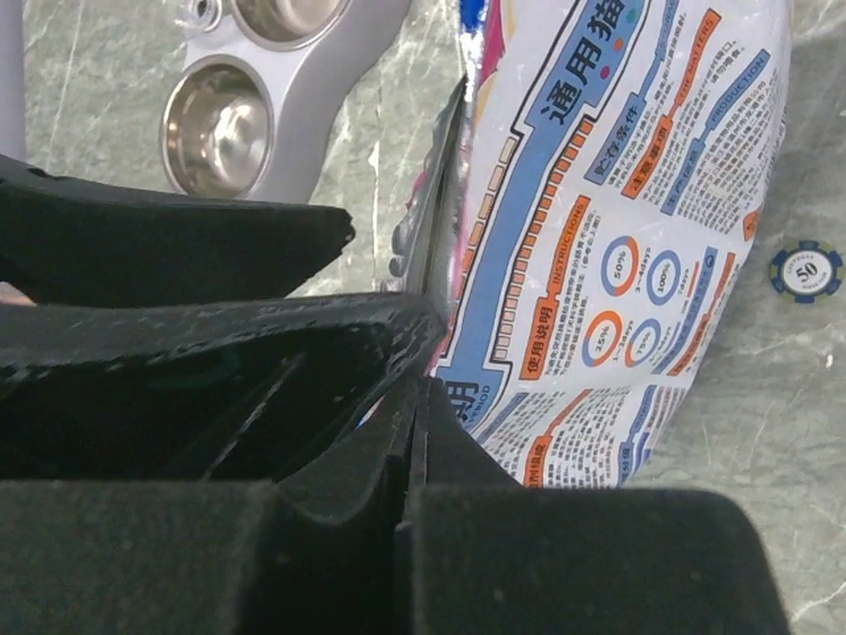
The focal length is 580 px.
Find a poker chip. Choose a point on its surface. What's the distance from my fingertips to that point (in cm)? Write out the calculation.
Where the fingertips would meet: at (419, 387), depth ≈ 14.9 cm
Poker chip: at (807, 265), depth ≈ 36.2 cm
Forward = object depth - fingertip depth = 36.2 - 14.9 = 21.3 cm
Right of the fingertips ≈ 23.8 cm
Down from the fingertips ≈ -5.0 cm
Total distance = √(forward² + right² + down²) = √(21.3² + 23.8² + (-5.0)²) = 32.3 cm
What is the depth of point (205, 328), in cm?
10.4
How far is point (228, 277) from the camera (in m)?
0.167
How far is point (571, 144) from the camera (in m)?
0.184
